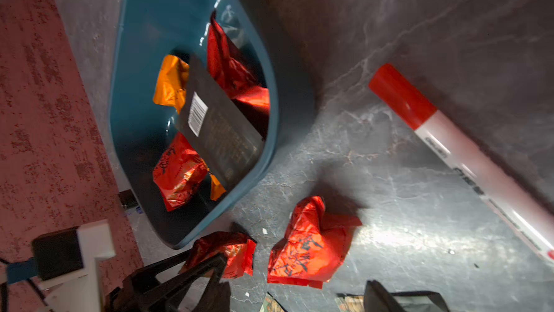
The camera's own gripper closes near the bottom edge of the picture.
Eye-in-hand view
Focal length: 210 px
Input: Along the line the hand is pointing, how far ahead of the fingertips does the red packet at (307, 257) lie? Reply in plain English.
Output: Measured along the approach axis, the fingertips are short of the red packet at (307, 257) by 5.2 cm.
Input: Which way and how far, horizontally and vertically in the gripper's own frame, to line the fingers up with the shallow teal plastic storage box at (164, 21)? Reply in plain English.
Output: The sideways and vertical offset from the gripper's axis to the shallow teal plastic storage box at (164, 21) is 11.3 cm left and 11.9 cm up.
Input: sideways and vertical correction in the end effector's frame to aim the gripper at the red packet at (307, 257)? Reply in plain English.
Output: Aligning the claw with the red packet at (307, 257) in the gripper's frame takes 0.9 cm right and 3.1 cm down.
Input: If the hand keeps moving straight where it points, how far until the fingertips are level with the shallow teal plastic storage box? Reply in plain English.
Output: Ignoring sideways offset, the shallow teal plastic storage box is ahead of the fingertips along the gripper's pointing direction by 15.1 cm.
